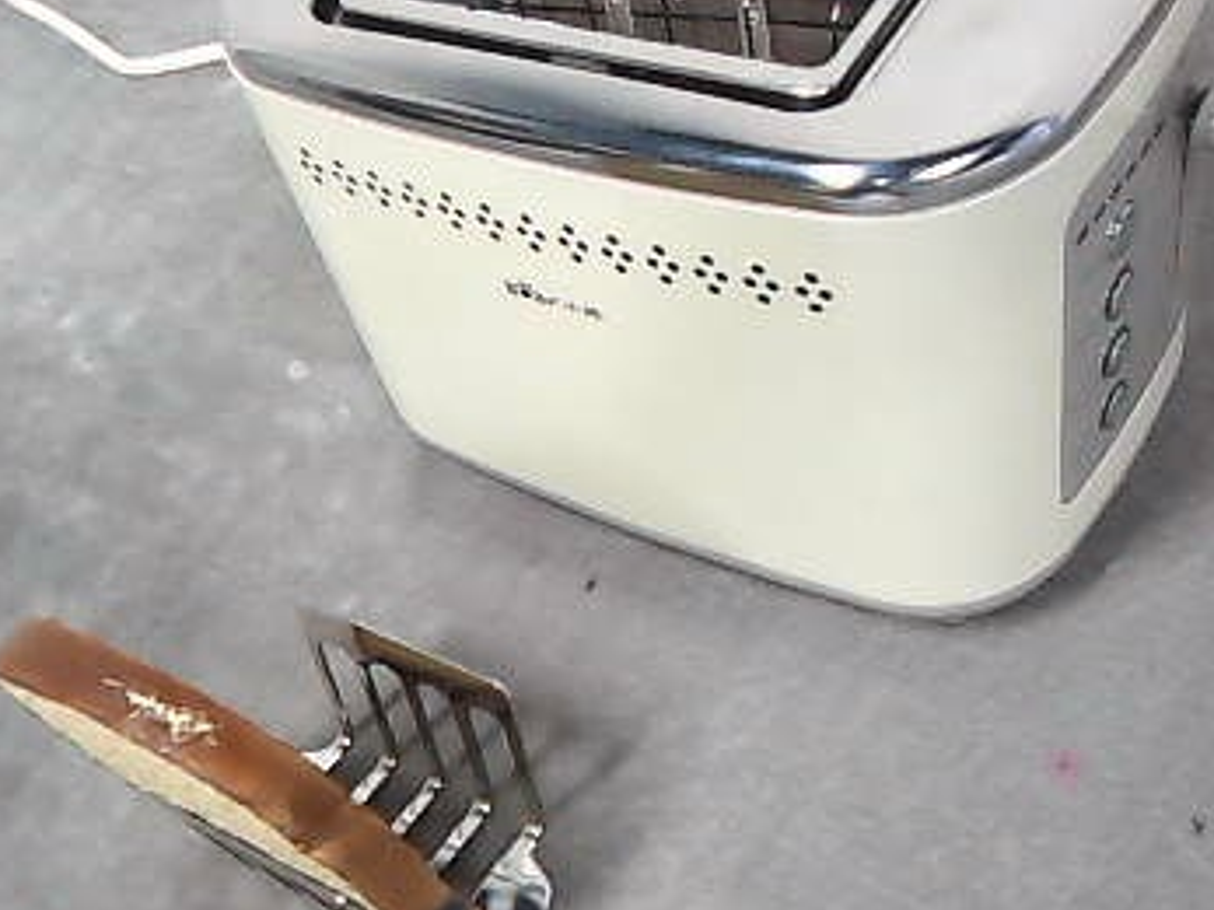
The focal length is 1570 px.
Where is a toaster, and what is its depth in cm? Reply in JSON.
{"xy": [729, 145], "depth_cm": 34.7}
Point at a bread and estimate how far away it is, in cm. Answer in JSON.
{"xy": [131, 715], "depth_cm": 33.8}
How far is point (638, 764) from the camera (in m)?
0.477
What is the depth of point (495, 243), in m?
0.414
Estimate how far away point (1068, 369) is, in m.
0.393
